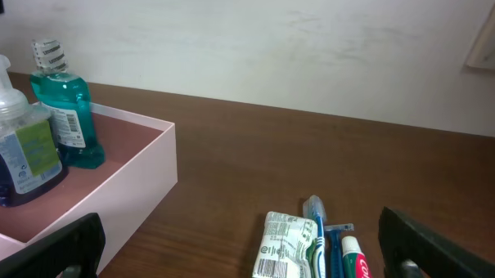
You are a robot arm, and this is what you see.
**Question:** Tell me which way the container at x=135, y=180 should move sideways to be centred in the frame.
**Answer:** right

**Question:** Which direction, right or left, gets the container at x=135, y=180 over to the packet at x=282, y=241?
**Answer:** right

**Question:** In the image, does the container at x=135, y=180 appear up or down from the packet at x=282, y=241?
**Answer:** up

